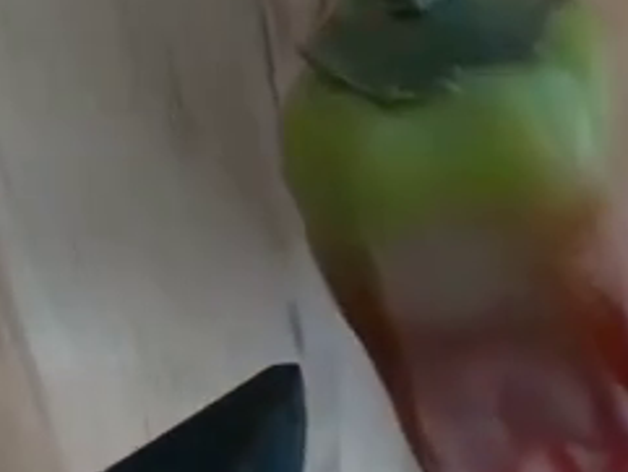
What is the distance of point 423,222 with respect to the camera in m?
0.078

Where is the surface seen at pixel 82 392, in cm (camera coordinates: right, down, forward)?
(-3.5, 2.4, 13.6)

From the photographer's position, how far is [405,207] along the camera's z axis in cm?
7.8

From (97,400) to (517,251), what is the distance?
8.1 cm

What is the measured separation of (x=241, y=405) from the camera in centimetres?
9.2

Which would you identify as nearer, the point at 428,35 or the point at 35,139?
the point at 428,35

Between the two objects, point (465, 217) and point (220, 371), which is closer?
point (465, 217)

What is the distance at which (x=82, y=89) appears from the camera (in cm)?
10.8

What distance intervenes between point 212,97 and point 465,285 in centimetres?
4.4

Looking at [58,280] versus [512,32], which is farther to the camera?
[58,280]

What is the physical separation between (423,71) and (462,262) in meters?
0.019

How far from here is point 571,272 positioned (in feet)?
0.270

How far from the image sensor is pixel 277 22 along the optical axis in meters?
0.104

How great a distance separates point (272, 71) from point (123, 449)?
0.234ft

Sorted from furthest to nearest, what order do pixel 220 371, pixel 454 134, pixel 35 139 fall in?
pixel 220 371, pixel 35 139, pixel 454 134

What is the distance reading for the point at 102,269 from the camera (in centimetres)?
12.3

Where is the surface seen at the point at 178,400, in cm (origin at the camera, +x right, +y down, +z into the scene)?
(-2.1, 2.6, 13.8)

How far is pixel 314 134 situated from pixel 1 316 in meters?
0.067

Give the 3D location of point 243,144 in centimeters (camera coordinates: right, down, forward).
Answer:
(-0.9, -1.2, 11.3)

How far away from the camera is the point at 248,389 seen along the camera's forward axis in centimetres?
9.7

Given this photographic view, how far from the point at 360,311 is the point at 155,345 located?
5.2 centimetres

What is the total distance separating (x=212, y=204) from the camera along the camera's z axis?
118 millimetres

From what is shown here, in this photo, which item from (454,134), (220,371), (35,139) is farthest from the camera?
(220,371)
